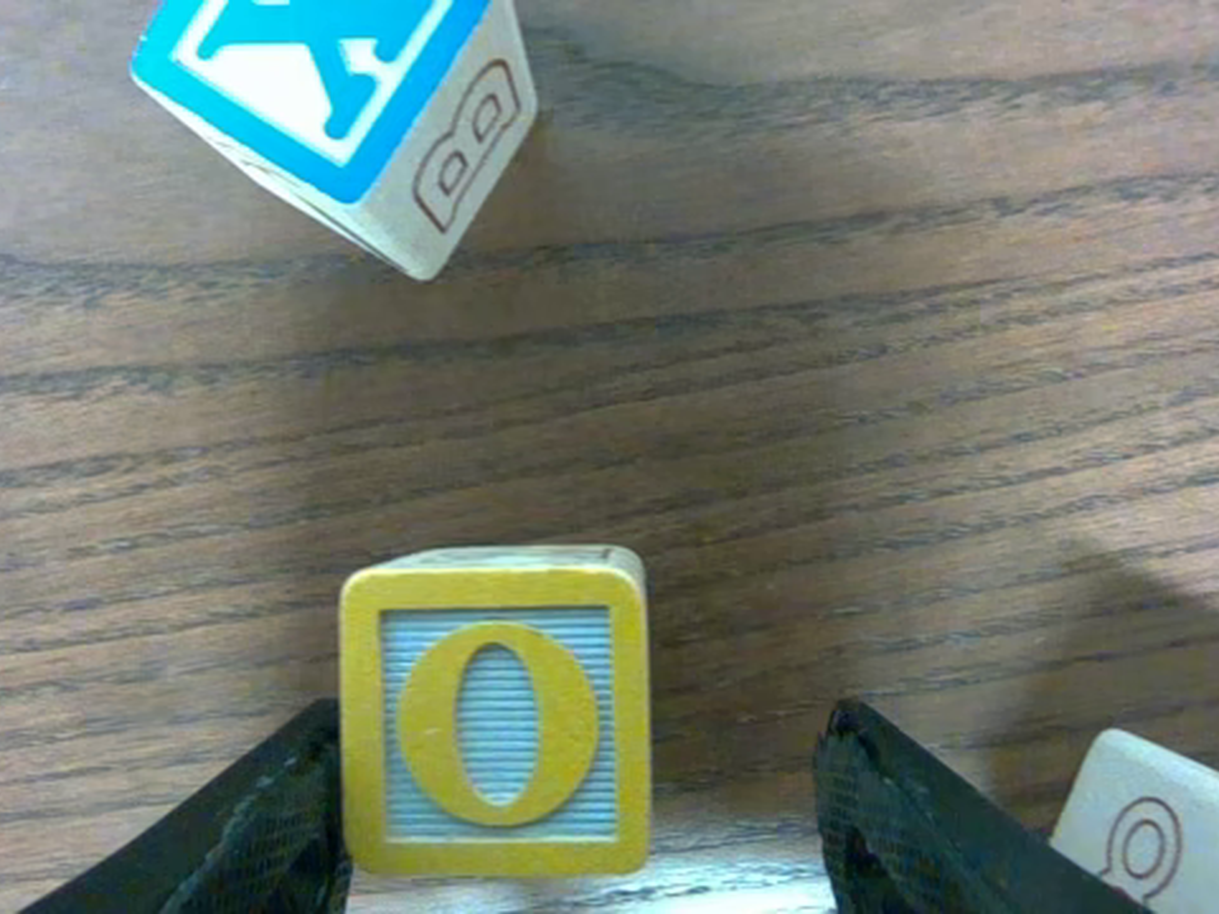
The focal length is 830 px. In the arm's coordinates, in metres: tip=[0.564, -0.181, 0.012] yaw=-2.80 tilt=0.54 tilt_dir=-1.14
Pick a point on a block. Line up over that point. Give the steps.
Block: at (499, 747)
Where the gripper would land: (573, 749)
Offset right in the image ≈ -0.006 m
Offset up in the image ≈ 0.004 m
Image right, in the arm's axes = (cos(yaw), sin(yaw)) = (cos(-2.80), sin(-2.80)) = (-0.942, -0.335)
Image up, in the arm's axes = (-sin(yaw), cos(yaw)) = (0.335, -0.942)
Move = offset right · image right + offset up · image up = -0.006 · (-0.942, -0.335) + 0.004 · (0.335, -0.942) = (0.007, -0.002) m
New position = tip + move = (0.564, -0.181) + (0.007, -0.002) = (0.571, -0.183) m
Distance to move = √(0.007² + (-0.002)²) = 0.007 m
Already lined up (within 0.02 m)? 0.007 < 0.02, so yes
